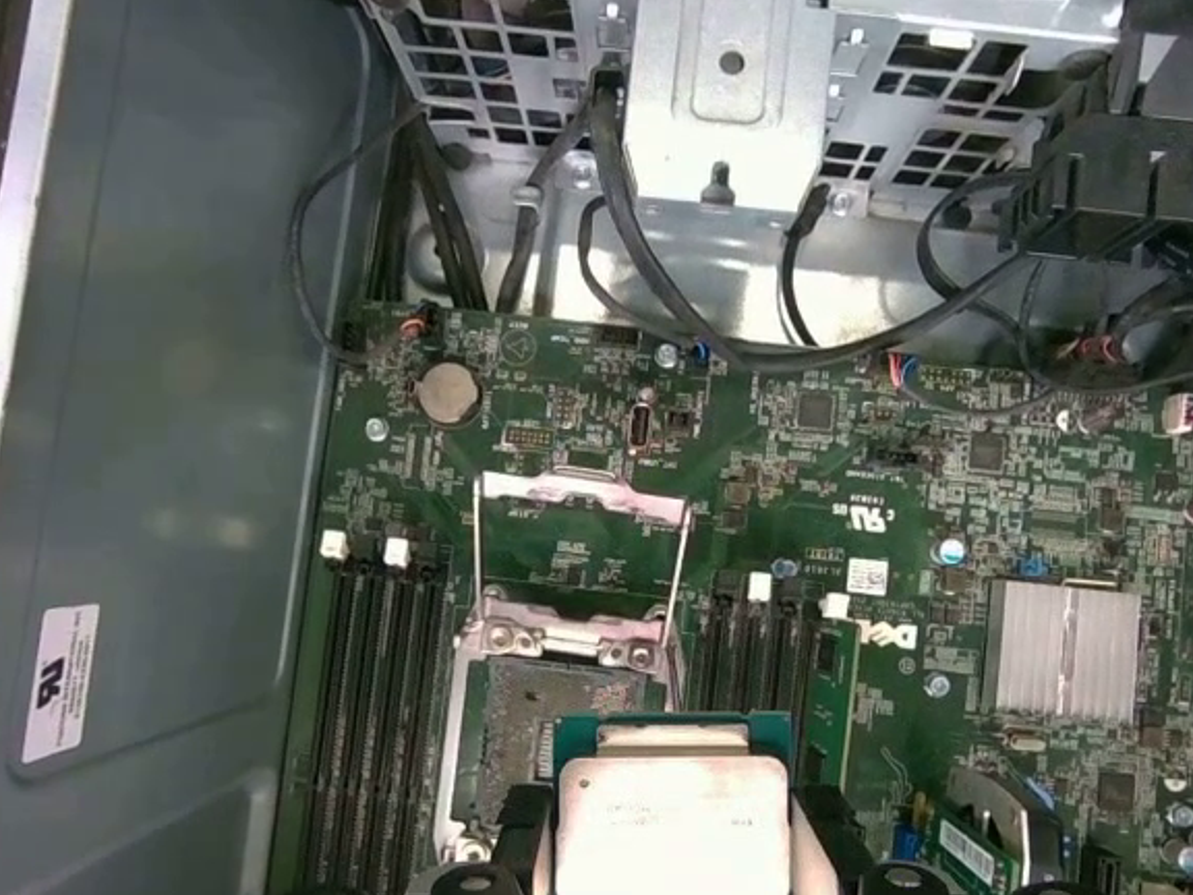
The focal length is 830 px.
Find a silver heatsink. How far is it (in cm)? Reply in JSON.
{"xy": [1061, 643], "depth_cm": 25.8}
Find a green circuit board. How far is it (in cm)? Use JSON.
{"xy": [827, 483], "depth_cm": 27.4}
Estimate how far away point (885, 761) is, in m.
0.268
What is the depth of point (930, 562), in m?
0.271
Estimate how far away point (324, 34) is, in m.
0.246
